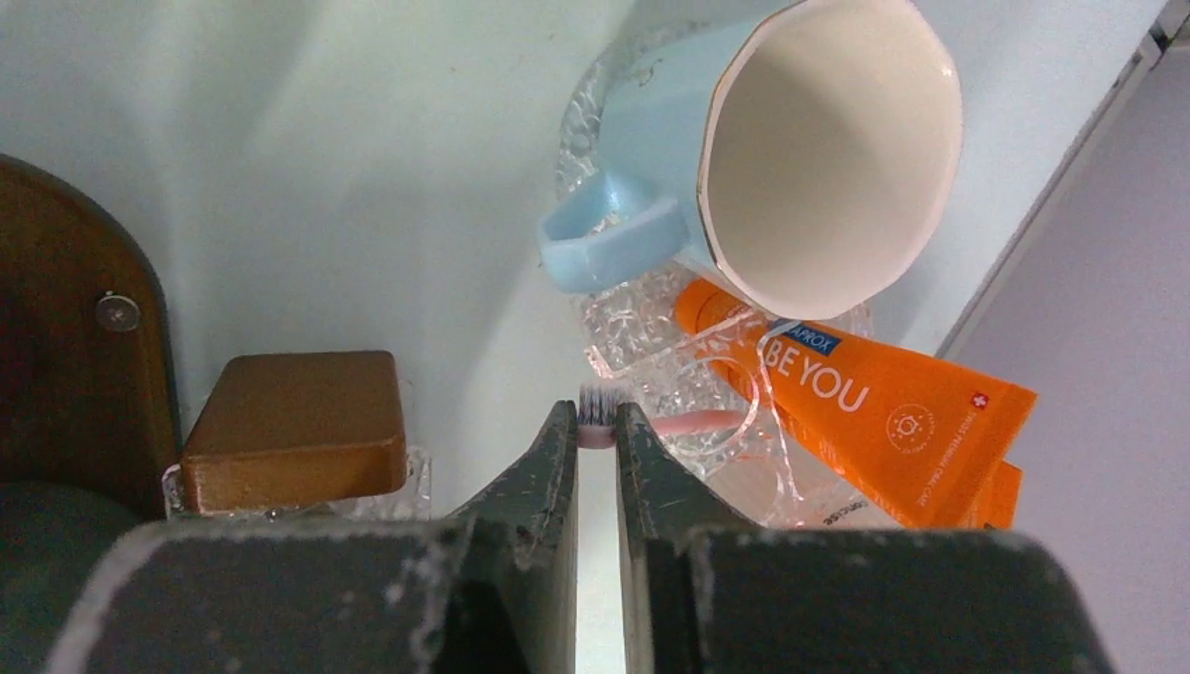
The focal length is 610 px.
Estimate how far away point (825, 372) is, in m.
0.206
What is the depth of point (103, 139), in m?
0.192
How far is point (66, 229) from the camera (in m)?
0.176
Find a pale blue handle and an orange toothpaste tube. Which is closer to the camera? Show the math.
Pale blue handle: pixel (597, 260), depth ≈ 15.3 cm
Orange toothpaste tube: pixel (907, 420), depth ≈ 17.7 cm
Comparison: 15.3 < 17.7
Closer: pale blue handle
